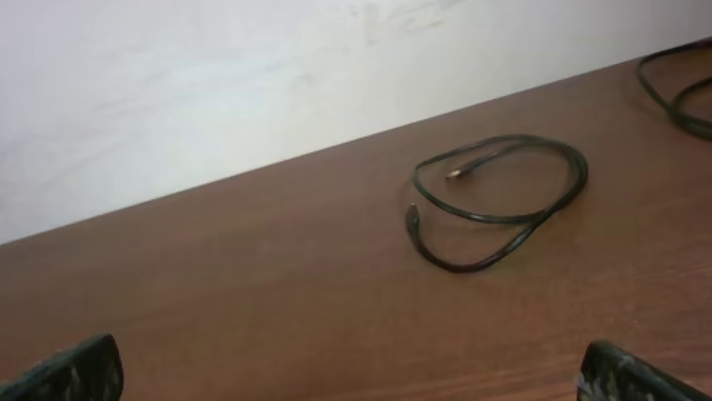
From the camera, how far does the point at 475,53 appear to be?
0.571 m

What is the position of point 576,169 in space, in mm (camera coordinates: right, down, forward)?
(198, -28, 424)

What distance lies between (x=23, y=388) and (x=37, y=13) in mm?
632

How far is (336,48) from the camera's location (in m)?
0.568

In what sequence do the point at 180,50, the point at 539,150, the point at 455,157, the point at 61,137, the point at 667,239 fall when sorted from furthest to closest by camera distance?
the point at 61,137 → the point at 180,50 → the point at 455,157 → the point at 539,150 → the point at 667,239

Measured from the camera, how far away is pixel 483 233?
1.279ft

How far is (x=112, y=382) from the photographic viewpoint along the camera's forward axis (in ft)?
0.301

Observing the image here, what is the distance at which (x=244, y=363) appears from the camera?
1.144 ft

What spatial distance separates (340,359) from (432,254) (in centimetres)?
11.4

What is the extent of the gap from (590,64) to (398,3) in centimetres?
24.9

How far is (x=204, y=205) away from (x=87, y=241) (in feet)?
0.563

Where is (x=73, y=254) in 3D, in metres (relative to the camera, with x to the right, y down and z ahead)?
(-0.367, 0.071, 0.607)

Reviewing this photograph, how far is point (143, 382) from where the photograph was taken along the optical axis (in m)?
0.366

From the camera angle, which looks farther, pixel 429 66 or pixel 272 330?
pixel 429 66

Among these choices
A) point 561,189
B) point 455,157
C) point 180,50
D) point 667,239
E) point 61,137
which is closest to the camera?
point 667,239

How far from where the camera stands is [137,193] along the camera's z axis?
26.54 inches

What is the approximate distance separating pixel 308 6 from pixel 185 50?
0.528 feet

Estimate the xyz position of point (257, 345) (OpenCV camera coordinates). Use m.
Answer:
(-0.075, 0.111, 0.362)

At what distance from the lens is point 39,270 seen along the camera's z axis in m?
0.596

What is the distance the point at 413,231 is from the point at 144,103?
0.404 meters

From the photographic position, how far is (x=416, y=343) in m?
0.316

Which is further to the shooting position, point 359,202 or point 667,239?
point 359,202
